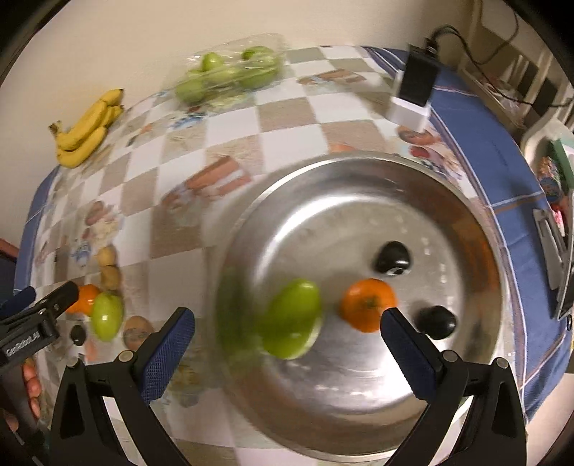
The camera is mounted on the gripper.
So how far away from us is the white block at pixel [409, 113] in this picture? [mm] 188 millimeters
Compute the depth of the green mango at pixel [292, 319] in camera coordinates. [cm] 13.3 centimeters
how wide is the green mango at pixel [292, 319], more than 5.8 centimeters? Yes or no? no
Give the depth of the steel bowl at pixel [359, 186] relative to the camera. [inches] 6.9 inches
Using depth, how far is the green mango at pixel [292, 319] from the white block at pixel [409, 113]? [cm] 24.6 centimeters
